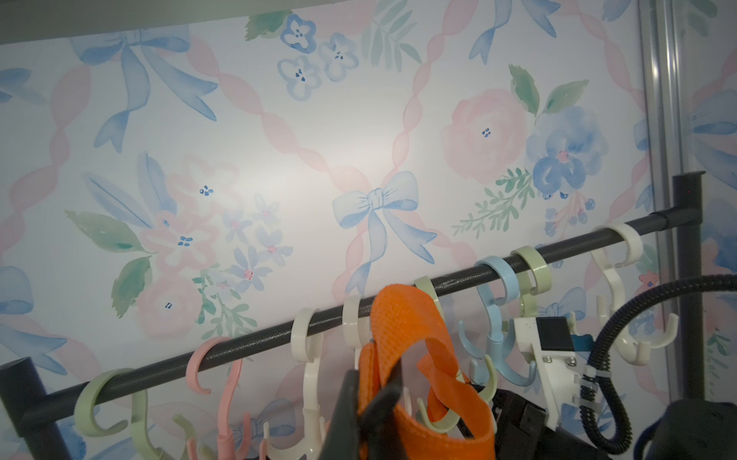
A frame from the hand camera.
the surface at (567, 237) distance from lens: 0.466 m
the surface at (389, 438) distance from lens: 0.063 m
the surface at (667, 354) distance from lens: 0.515 m
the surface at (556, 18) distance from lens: 0.430 m
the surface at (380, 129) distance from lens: 0.404 m
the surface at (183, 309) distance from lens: 0.375 m
